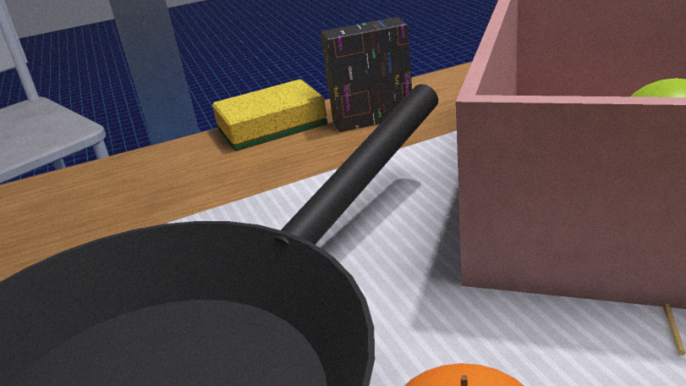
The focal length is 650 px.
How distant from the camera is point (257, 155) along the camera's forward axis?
58.0cm

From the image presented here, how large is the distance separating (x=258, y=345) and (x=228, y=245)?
0.068m

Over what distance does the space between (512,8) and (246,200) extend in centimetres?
25.3

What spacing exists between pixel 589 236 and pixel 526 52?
257 millimetres

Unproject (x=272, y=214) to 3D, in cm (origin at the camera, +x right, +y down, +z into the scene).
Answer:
(-5.3, 1.6, 48.9)

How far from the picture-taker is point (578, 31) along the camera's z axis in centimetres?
53.5

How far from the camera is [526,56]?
1.834 ft

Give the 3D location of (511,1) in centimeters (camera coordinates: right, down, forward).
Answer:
(12.6, -14.4, 48.5)

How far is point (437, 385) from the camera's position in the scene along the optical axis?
0.243 metres

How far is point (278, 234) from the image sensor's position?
1.255 ft

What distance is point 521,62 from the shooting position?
56.3cm

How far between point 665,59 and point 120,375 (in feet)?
1.539

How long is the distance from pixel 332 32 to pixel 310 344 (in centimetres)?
30.9

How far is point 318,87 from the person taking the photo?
9.559 feet

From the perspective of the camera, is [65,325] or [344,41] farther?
[344,41]

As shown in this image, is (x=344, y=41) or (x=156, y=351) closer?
(x=156, y=351)

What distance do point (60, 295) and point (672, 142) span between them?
0.346 m

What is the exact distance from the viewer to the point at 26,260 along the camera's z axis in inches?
18.73

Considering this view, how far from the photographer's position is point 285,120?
0.598 m

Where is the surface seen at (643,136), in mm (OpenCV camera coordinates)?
(144, -27, 309)
